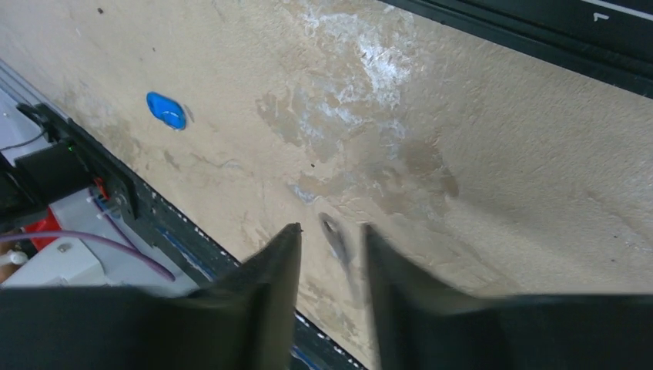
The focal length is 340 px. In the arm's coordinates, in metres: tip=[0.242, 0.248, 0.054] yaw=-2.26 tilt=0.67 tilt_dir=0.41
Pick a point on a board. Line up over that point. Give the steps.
Board: pixel (373, 119)
Going straight down, the gripper lands at: (381, 199)
Offset right in the image ≈ -0.006 m
Offset up in the image ≈ 0.045 m
Image right, in the arm's axes = (cos(yaw), sin(yaw)) = (cos(-2.26), sin(-2.26)) = (-0.636, -0.772)
Image up, in the arm's axes = (-sin(yaw), cos(yaw)) = (0.772, -0.636)
Move = offset right × image right + offset up × image up = -0.006 × (-0.636, -0.772) + 0.045 × (0.772, -0.636) = (0.039, -0.024) m
New position = tip + move = (0.242, 0.248) + (0.039, -0.024) = (0.281, 0.224) m
Distance to move = √(0.039² + (-0.024)²) = 0.046 m
Lined up already (within 0.02 m)? 0.046 ≥ 0.02, so no
